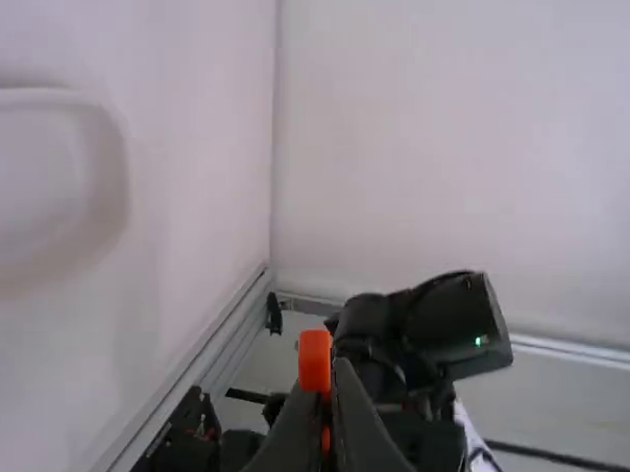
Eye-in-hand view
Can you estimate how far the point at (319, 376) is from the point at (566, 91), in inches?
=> 34.6 inches
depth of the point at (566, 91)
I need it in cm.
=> 75.4 centimeters
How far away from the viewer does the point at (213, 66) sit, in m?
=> 0.590 meters
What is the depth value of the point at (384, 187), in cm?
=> 89.5 centimeters
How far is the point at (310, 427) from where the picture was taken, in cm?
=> 6.4 centimeters
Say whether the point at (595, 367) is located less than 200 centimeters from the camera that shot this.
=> yes
